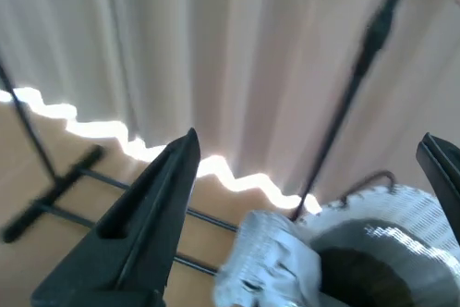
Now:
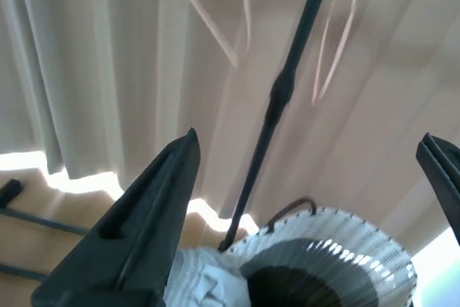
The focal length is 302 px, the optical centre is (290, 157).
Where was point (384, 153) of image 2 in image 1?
out of view
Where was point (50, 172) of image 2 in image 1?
[128, 140]
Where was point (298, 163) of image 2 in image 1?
[369, 139]
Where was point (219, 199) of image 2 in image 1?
[282, 175]
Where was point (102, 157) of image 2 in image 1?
[171, 128]
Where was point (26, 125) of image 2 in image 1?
[107, 93]
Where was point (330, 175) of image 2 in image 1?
[404, 154]
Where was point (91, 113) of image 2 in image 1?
[164, 81]
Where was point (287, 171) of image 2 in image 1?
[356, 148]
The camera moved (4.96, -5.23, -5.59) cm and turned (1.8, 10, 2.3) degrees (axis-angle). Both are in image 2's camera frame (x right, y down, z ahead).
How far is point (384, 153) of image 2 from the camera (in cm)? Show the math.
In image 1: out of view, so can't triangulate
Depth by eye ≈ 98.5 cm
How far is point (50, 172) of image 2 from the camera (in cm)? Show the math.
In image 1: (128, 140)
Lens distortion: small
Without the rotation = (128, 140) rotated by (-1.8, -10, -2.3) degrees = (52, 156)
Disparity in y = 156 - 172 = -16 px
Pixels from centre = 156 - 157 = -1 px
Depth = (focal length × move down - pixels from centre × move ahead) / disparity = (302 × (-5.23) - (-1) × (-5.59)) / (-16) = (-1579.46 - 5.59) / (-16) = -1585.05 / (-16) = 99.1 cm
